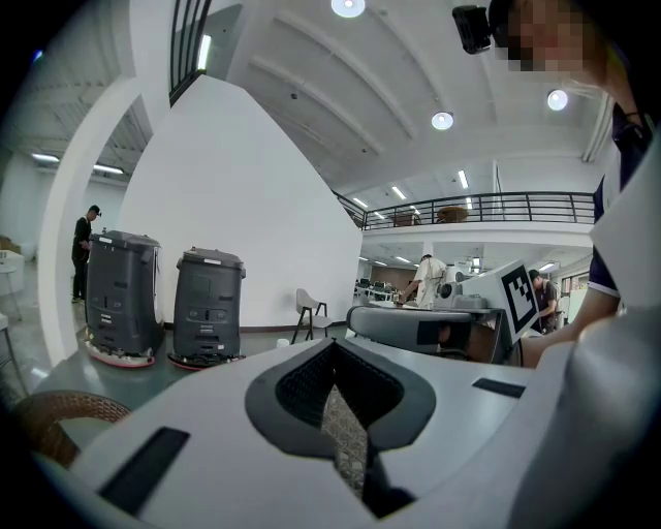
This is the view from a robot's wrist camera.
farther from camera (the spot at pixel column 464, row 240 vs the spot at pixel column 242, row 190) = spot at pixel column 464, row 240
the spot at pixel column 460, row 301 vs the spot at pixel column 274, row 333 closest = spot at pixel column 460, row 301
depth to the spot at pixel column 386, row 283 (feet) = 26.2
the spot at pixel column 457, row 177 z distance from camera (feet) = 15.0
